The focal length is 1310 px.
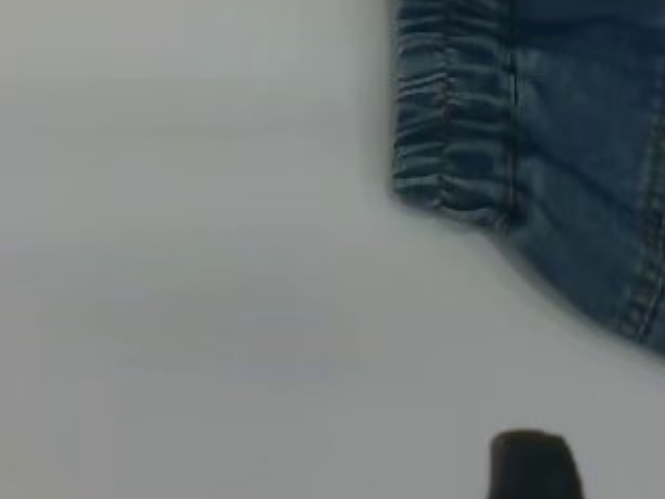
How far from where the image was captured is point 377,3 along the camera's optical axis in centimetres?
43.0

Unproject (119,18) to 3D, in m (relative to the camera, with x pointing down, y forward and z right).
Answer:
(-0.074, 0.423, -0.068)

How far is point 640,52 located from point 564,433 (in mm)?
127

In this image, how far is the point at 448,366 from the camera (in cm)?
38.2

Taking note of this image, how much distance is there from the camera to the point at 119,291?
1.264ft

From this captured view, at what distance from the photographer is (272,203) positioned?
39.9cm

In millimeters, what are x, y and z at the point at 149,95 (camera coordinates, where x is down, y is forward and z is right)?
(-48, 412, -57)

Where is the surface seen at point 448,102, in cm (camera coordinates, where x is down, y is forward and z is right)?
(-4.6, 40.7, 3.6)

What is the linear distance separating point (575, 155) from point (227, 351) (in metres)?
0.12

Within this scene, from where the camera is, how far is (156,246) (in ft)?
1.29

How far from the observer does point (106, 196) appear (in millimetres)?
397

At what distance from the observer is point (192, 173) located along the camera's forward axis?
40.2cm

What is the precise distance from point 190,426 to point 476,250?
100 millimetres

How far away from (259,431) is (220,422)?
0.01 m

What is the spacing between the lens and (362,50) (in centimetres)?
42.3

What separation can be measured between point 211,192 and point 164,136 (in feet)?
0.08

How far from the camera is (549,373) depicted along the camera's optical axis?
382 millimetres

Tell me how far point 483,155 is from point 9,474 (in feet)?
0.54
